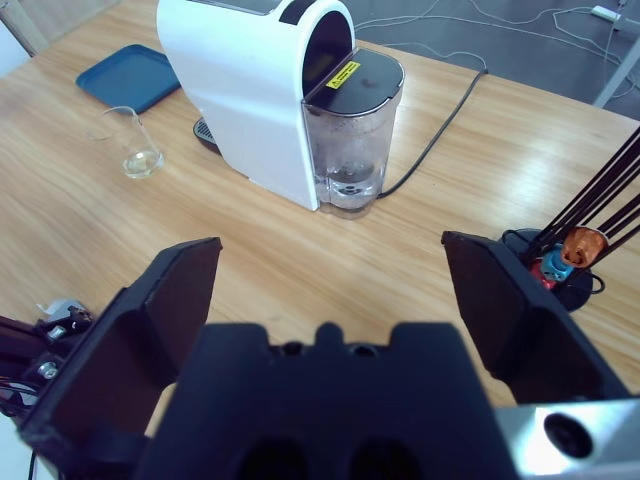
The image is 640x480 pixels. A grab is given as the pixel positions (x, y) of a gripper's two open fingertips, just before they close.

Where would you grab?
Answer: [[100, 147], [150, 120]]

